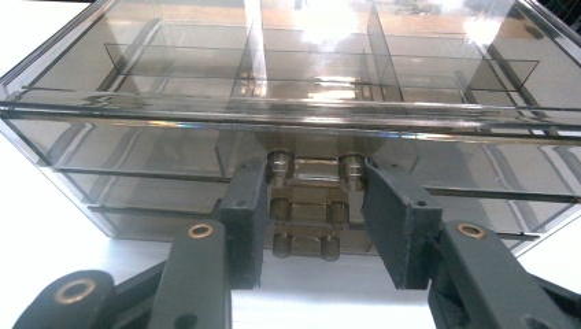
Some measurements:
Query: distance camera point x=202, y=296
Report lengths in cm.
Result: 5.1 cm
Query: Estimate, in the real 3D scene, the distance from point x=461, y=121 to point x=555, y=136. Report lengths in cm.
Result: 2.6 cm
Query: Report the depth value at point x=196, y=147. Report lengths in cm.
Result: 9.2 cm
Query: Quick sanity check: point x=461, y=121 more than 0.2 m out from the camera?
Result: no
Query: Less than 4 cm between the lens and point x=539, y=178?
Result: no
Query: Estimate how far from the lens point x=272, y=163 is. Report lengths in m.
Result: 0.089 m
